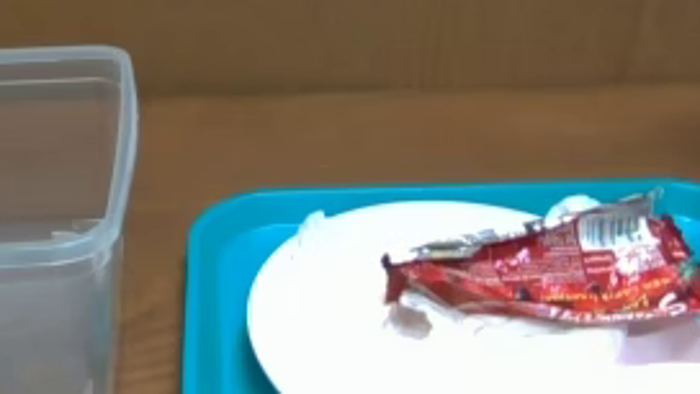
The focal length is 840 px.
the plate near [425, 382] distance from viewpoint ... 35.1 centimeters
lens-to-surface at [392, 366] distance ... 35.7 centimeters
the surface at [261, 153] range from camera ... 53.0 centimeters
greater camera distance (the surface at [196, 281], the surface at [37, 24]) ... the surface at [37, 24]
estimated depth of the wrapper near [541, 266] ... 36.2 centimeters
the surface at [274, 88] distance from viewpoint ... 62.2 centimeters
